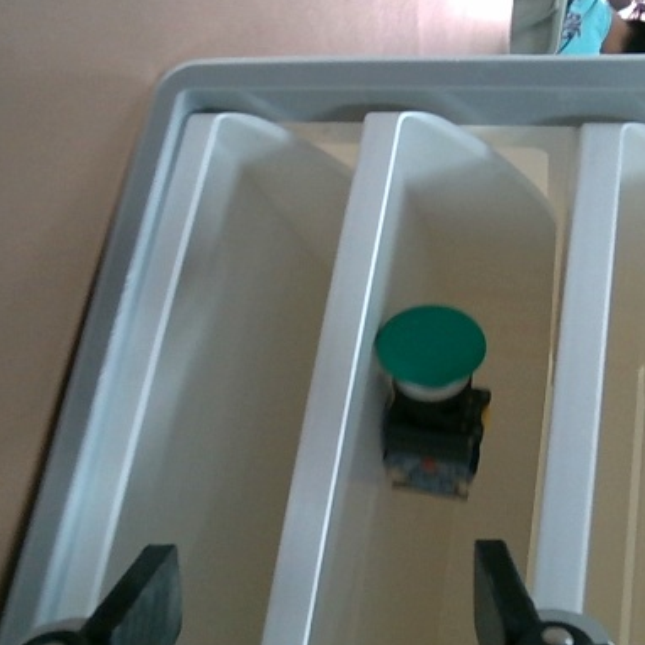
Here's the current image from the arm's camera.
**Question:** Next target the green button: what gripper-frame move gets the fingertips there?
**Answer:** 3.0 centimeters right, 4.9 centimeters up and 5.9 centimeters forward

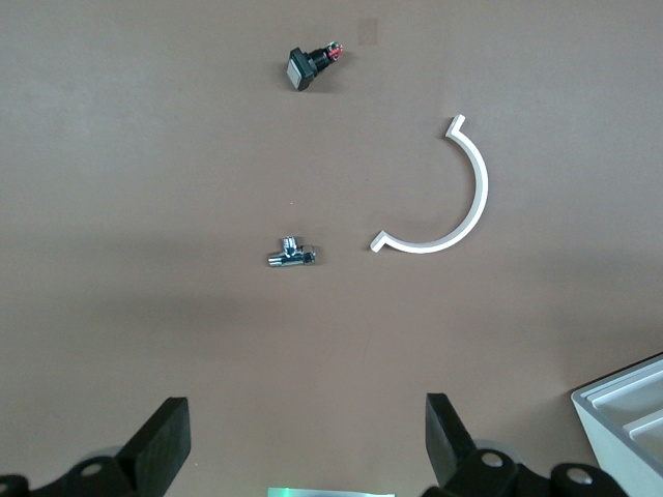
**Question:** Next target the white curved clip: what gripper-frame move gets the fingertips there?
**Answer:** 16.6 centimeters right, 5.7 centimeters up and 34.5 centimeters forward

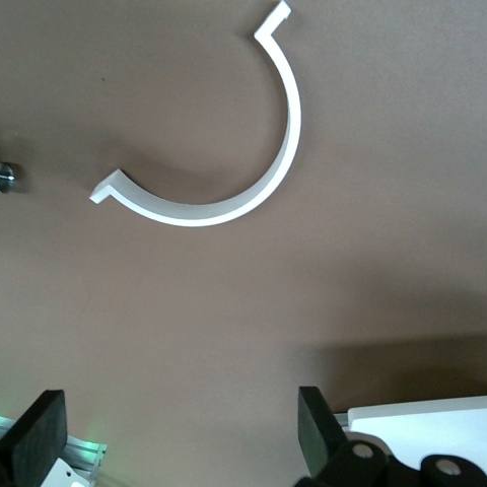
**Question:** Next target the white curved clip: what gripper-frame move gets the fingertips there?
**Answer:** 6.2 centimeters left, 9.8 centimeters up and 15.4 centimeters forward

